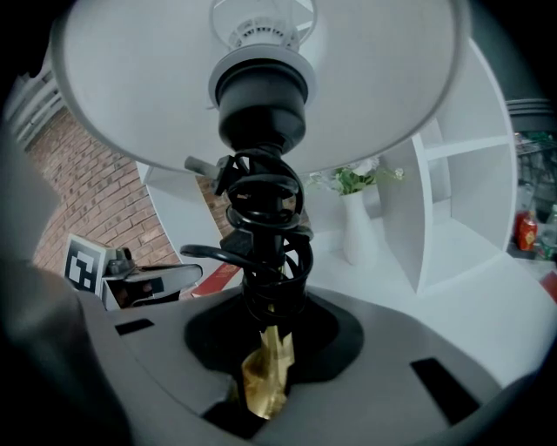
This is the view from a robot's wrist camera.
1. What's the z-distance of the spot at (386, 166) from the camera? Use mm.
Close to 203 millimeters.
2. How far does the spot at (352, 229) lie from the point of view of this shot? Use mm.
I'd say 302 millimeters.
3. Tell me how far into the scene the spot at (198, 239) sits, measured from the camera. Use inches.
Depth: 20.5 inches.
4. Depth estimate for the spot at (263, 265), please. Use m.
Around 0.078 meters.
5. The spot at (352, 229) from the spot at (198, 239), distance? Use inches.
Roughly 22.8 inches.
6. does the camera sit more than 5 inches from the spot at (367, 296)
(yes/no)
yes
